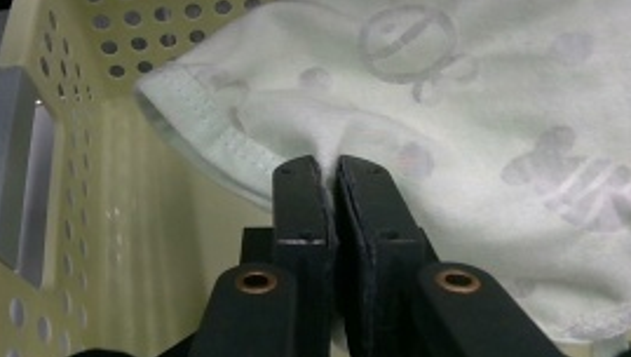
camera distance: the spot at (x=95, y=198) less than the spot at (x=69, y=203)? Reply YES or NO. NO.
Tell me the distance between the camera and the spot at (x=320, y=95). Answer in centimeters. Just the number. 12.3
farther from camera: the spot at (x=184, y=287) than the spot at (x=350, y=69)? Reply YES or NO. YES.
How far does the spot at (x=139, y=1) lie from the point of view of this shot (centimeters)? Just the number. 23.8
